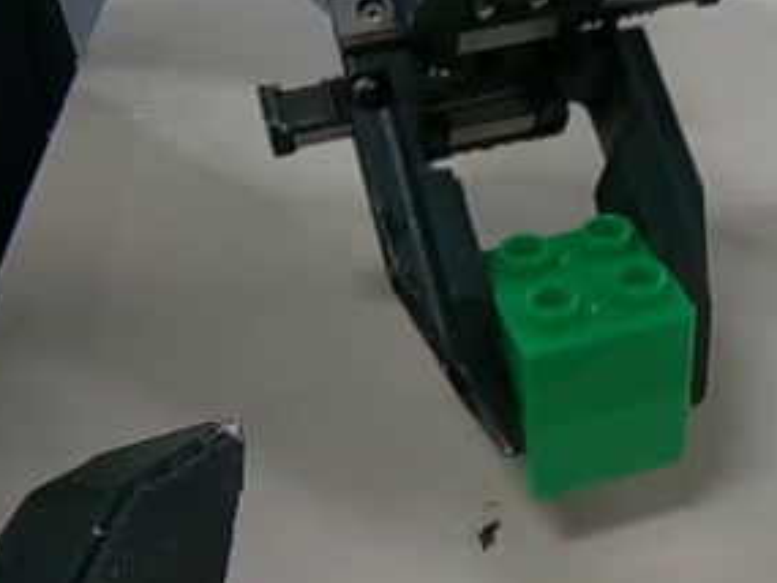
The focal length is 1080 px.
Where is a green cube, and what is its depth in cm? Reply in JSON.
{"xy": [595, 317], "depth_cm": 17.6}
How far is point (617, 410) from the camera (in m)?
0.18
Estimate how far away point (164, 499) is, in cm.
8.1
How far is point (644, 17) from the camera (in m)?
0.33
